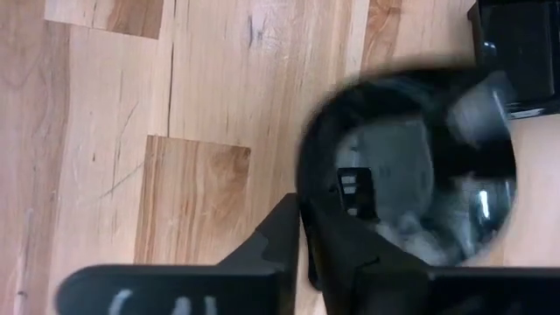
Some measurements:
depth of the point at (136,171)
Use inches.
I'd estimate 5 inches.
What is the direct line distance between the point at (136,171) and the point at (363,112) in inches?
They're about 4 inches apart.
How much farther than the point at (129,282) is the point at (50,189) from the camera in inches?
Around 3 inches, I think.
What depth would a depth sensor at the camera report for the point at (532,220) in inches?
Its depth is about 6 inches.
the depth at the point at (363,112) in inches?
Roughly 4 inches from the viewpoint.
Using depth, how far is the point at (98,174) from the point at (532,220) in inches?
The distance is about 9 inches.
